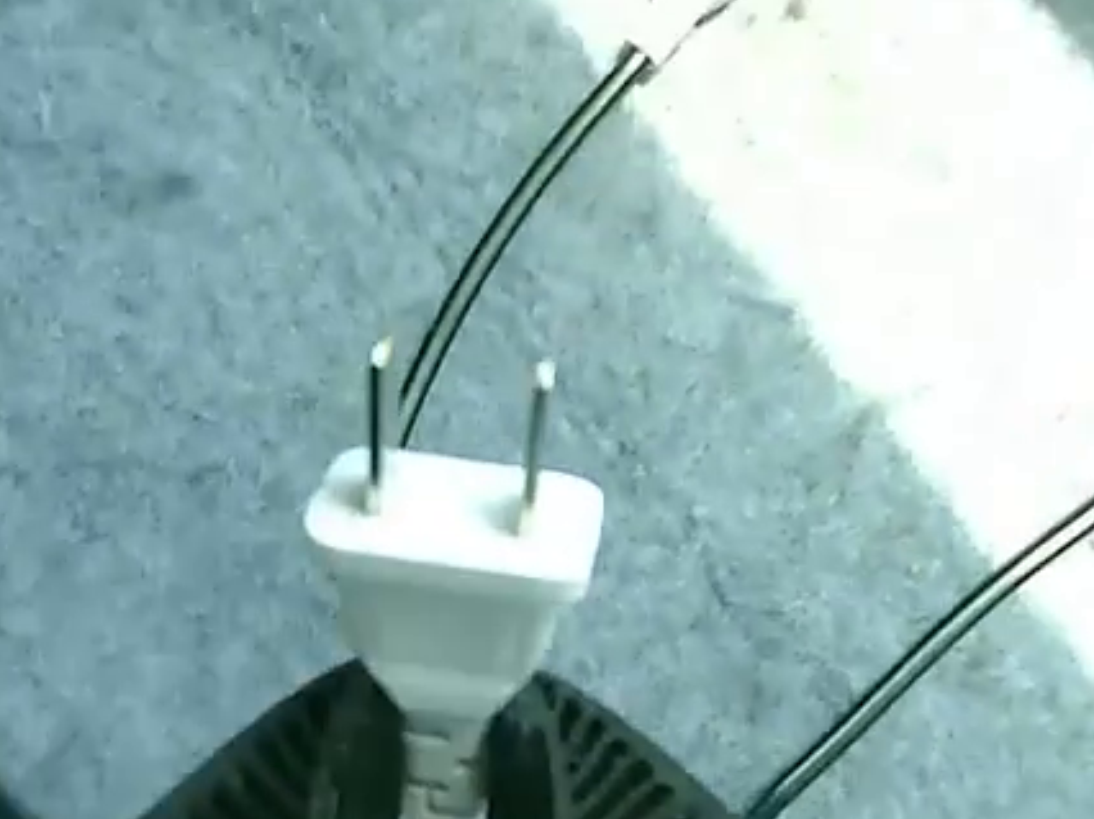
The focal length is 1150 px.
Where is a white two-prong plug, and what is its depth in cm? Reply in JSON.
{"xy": [458, 560], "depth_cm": 10.7}
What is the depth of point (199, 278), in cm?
24.4
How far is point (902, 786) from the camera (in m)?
0.240
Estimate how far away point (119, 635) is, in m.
0.230
